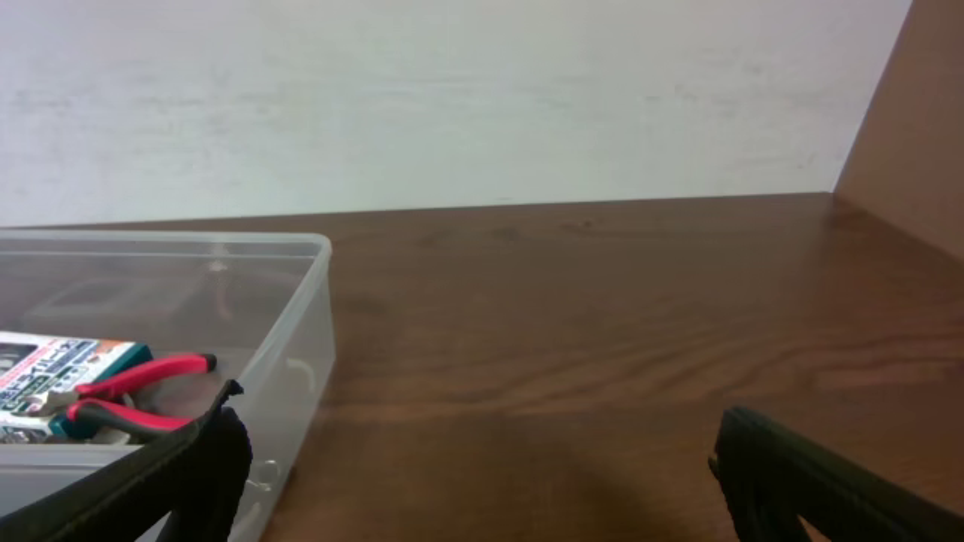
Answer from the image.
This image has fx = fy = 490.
the pliers at (88, 404) sideways distance from gripper (centimeters; positive means right)	-23.8
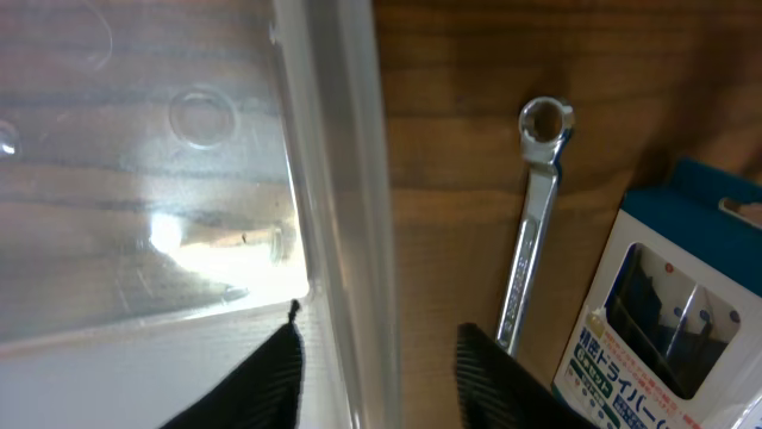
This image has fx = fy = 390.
the wrench at (541, 150) sideways distance from gripper (centimeters; use signs: + is right)	+6.2
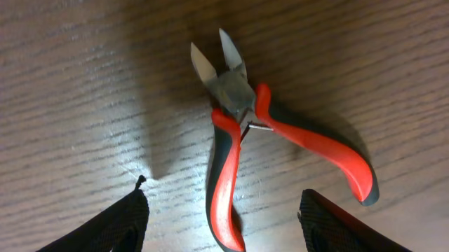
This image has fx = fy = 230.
the pliers at (228, 87) sideways distance from gripper (centimeters; positive means right)	+0.2
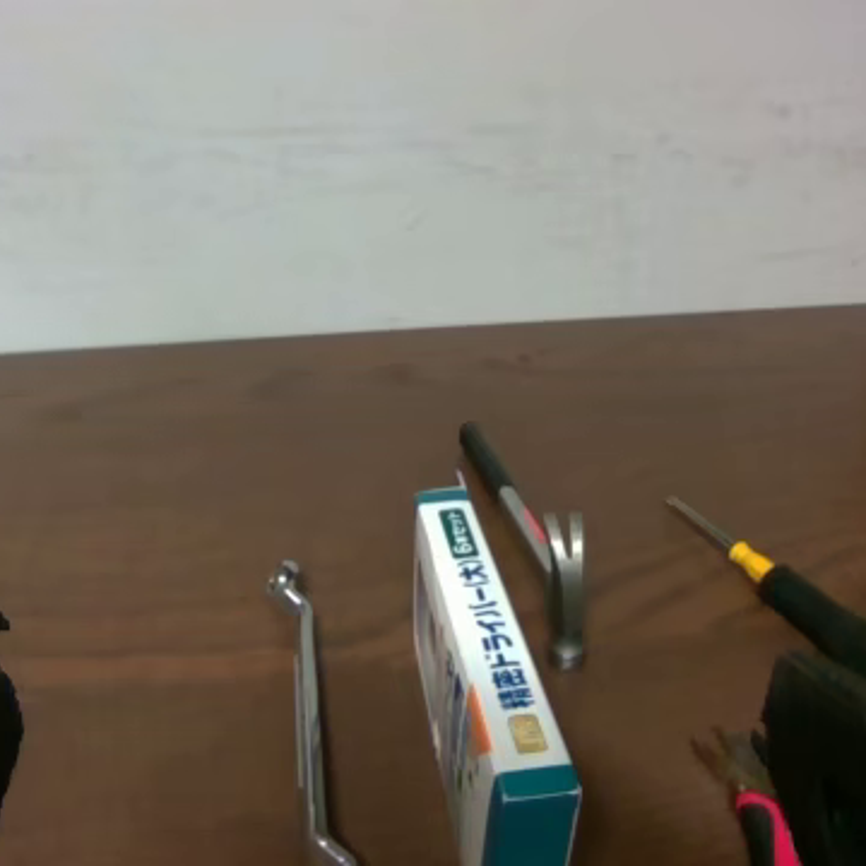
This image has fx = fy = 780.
the silver wrench at (306, 720) sideways distance from gripper (centimeters; count right as positive)	-3.0
